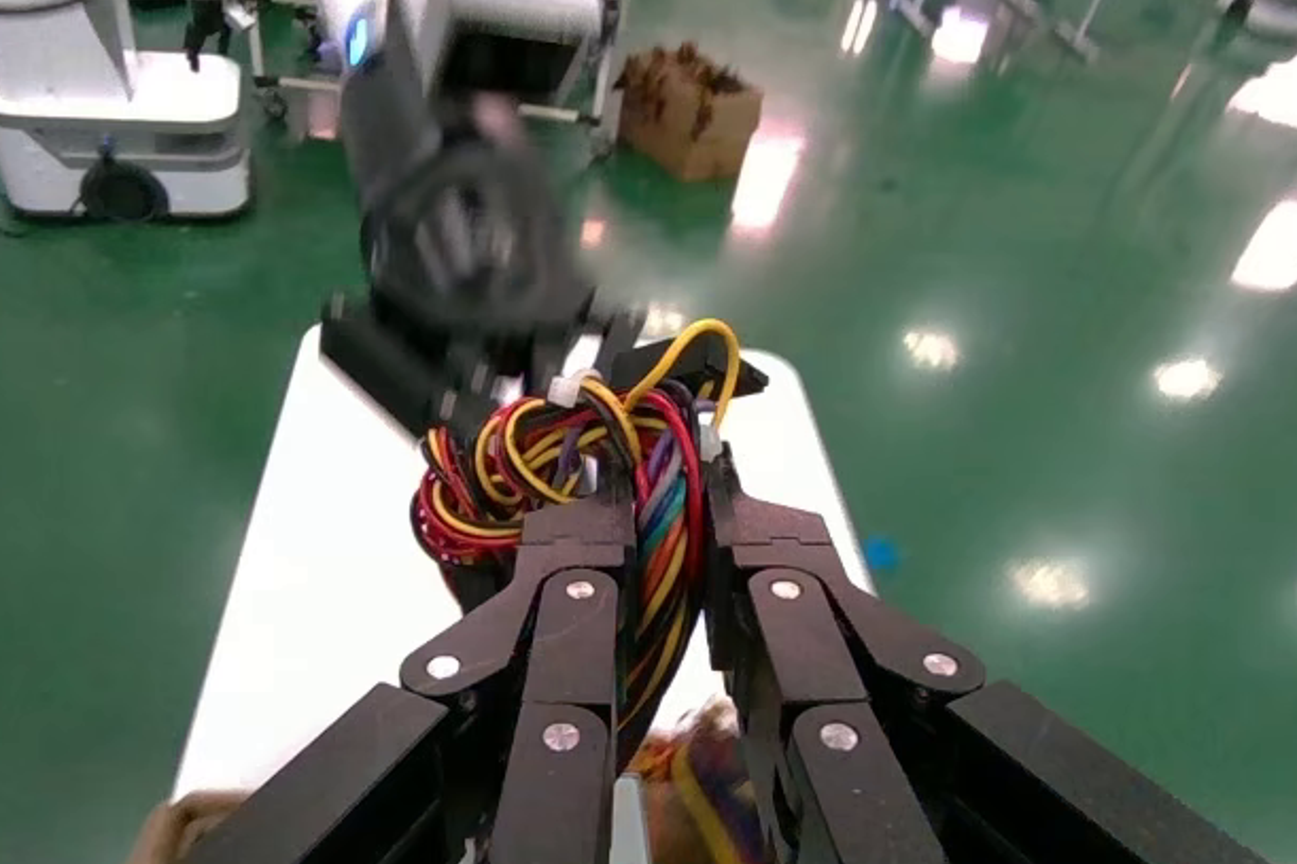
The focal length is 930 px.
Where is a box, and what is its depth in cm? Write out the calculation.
Position in the image: (693, 105)
Edge pixels: (625, 72), (745, 152)
Apparent span = √((745 − 625)² + (152 − 72)²) = 144 px
Actual span ≈ 48.7 cm
Distance = focal length × actual span / apparent span = 930 × 48.7 / 144 = 314.5 cm
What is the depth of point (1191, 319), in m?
2.938
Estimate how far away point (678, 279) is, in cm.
269.4
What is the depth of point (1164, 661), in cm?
191.6
